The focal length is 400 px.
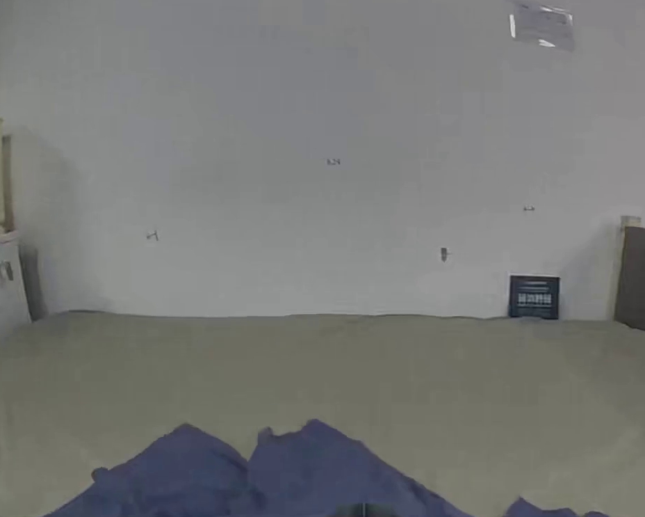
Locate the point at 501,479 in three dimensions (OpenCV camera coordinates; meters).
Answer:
(0.219, 0.265, 0.396)

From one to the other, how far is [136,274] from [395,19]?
1206 millimetres

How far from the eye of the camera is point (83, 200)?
1347 millimetres

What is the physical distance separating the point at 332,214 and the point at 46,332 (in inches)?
39.72

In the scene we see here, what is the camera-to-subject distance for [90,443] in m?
0.50

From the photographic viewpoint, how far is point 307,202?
4.002 ft

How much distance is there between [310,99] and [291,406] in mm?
927

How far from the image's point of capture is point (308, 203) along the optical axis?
1220 millimetres

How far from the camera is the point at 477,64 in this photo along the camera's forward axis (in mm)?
1087

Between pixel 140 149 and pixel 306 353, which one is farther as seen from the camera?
pixel 140 149

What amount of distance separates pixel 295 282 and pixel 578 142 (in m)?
1.02

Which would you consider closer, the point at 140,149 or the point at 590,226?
the point at 590,226

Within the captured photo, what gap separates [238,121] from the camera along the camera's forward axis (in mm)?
1224

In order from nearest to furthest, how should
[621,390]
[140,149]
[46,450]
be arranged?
1. [46,450]
2. [621,390]
3. [140,149]

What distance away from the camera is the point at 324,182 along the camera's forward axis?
3.953 feet

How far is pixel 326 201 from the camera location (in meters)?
1.21

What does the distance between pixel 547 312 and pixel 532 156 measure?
50.8 centimetres

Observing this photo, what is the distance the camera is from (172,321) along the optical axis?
1.20m

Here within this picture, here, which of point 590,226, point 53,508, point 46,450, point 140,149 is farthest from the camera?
point 140,149

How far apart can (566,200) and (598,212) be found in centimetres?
12.1

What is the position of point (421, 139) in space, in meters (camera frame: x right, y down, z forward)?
(0.287, -0.366, 1.146)

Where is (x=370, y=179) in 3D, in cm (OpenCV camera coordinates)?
(13.9, -24.2, 118.3)

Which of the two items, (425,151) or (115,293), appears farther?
(115,293)
